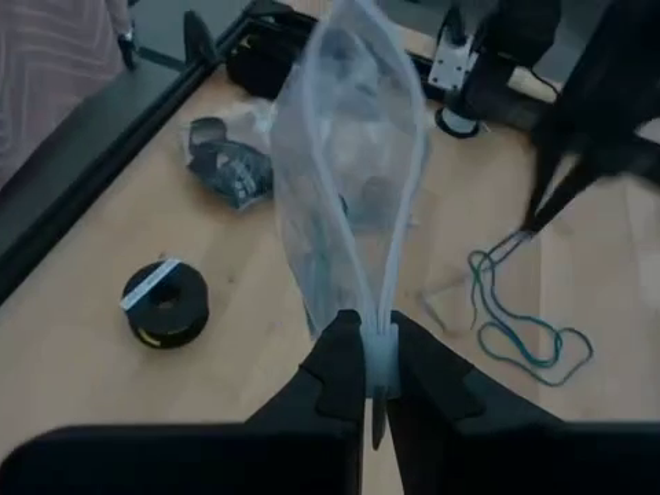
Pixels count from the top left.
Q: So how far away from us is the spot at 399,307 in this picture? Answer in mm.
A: 444 mm
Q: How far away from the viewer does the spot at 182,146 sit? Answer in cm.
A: 49.4 cm
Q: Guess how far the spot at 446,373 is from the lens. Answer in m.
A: 0.071 m
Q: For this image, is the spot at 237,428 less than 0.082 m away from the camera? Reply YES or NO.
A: YES
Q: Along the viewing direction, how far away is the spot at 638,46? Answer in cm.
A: 28.7 cm
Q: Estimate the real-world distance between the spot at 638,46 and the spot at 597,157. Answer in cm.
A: 7.5 cm
